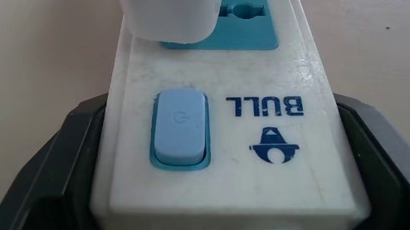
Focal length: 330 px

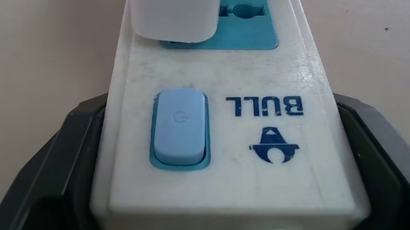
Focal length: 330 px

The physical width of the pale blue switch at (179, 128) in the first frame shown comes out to 1.1 cm.
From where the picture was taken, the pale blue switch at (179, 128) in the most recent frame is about 7.4 cm away.
